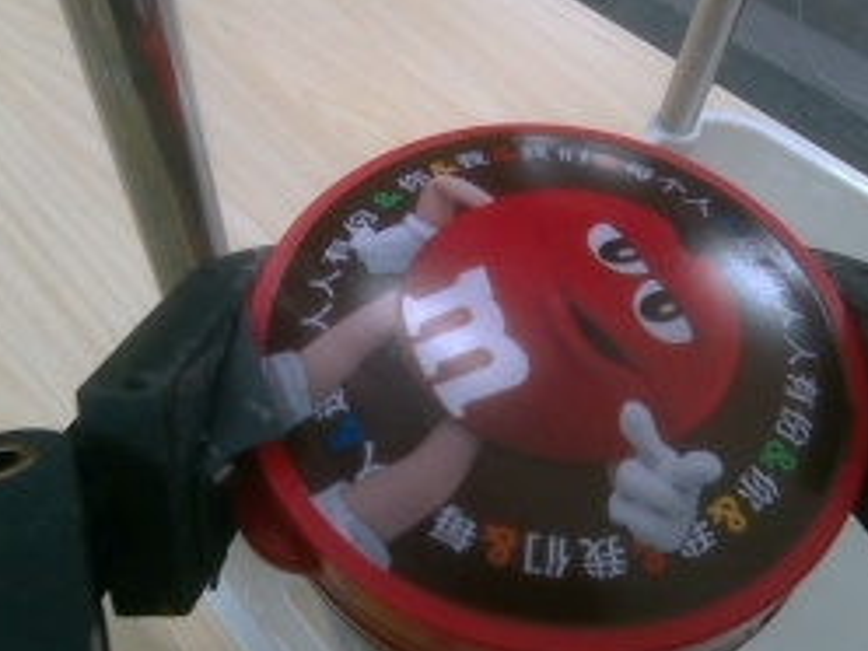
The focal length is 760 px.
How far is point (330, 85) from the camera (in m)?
0.358
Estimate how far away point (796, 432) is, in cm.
7.5
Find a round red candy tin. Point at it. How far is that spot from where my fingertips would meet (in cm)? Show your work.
Where the fingertips would meet: at (521, 289), depth ~ 11.2 cm
Round red candy tin: at (558, 386), depth ~ 7.5 cm
Ahead = object depth - fingertip depth = 7.5 - 11.2 = -3.7 cm
Right of the fingertips ~ 0.1 cm
Down from the fingertips ~ 0.7 cm
Distance = sqrt(ahead**2 + right**2 + down**2) = sqrt((-3.7)**2 + 0.1**2 + 0.7**2) = 3.8 cm
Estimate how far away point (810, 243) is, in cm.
25.1
